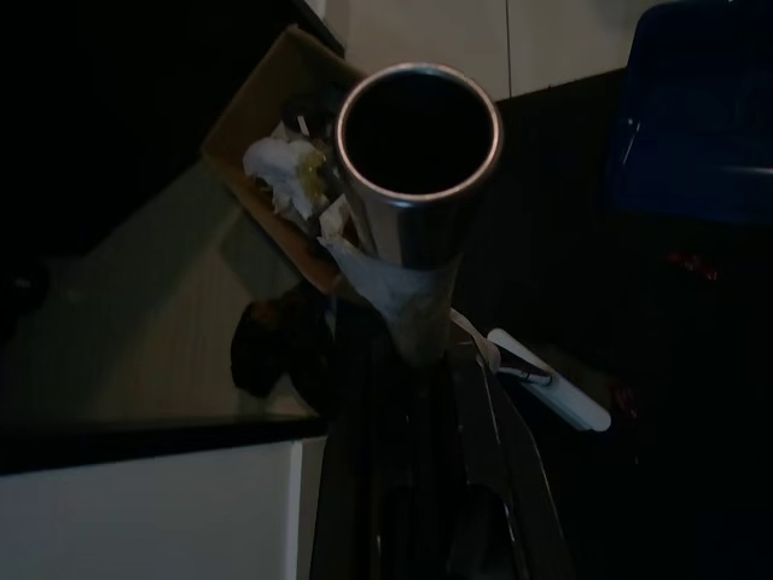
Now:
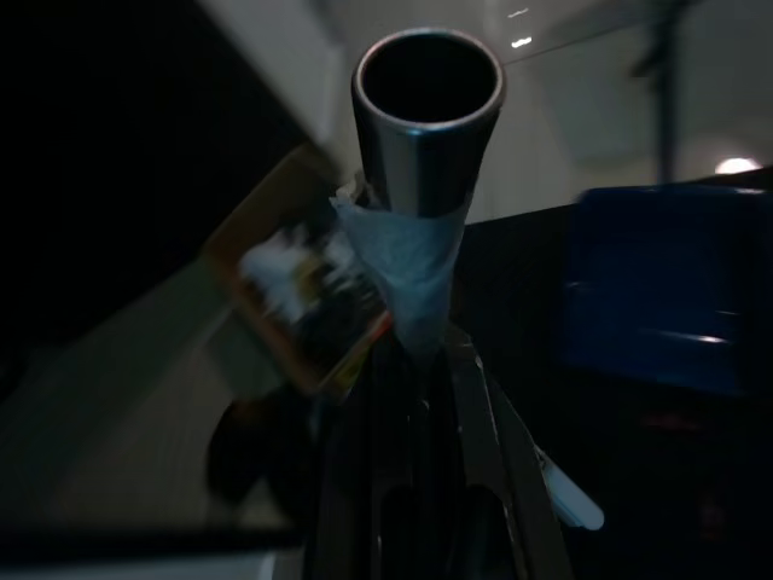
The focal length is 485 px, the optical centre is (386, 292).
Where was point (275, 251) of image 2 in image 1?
[279, 146]
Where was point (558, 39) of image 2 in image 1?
out of view
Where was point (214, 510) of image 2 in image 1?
[244, 403]
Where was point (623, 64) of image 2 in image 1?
out of view
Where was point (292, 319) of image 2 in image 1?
[303, 216]
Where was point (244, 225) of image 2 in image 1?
[244, 117]
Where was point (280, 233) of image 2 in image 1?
[282, 126]
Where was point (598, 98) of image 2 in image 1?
out of view
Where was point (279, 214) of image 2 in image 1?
[280, 103]
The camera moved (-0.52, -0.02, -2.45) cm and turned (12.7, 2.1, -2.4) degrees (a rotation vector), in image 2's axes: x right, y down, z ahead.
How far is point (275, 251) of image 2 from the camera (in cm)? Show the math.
In image 1: (279, 146)
Lens distortion: small
Without the rotation = (279, 146) rotated by (-12.7, -2.1, 2.4) degrees = (269, 252)
Disparity in x = 269 − 275 = -6 px, too small to triangulate
Estimated depth ≈ 80.1 cm
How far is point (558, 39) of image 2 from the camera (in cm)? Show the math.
In image 1: out of view, so can't triangulate
Estimated depth ≈ 91.3 cm
